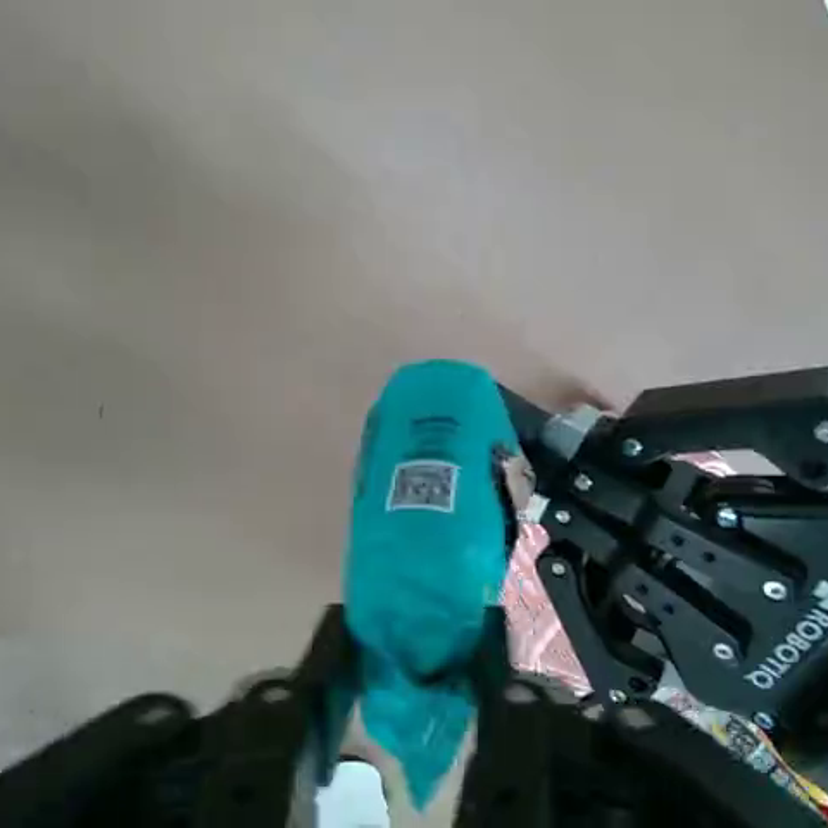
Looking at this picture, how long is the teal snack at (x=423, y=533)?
93 millimeters
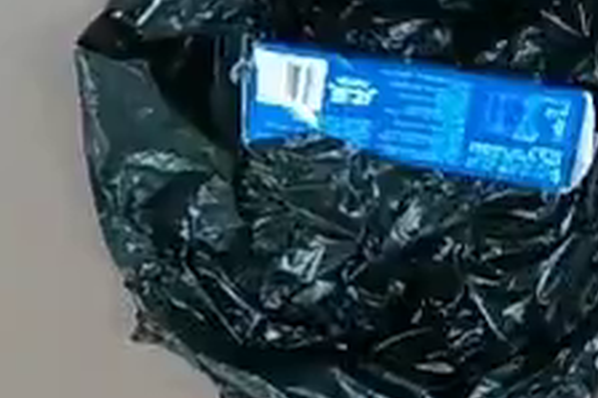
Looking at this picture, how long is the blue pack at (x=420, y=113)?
189 millimeters
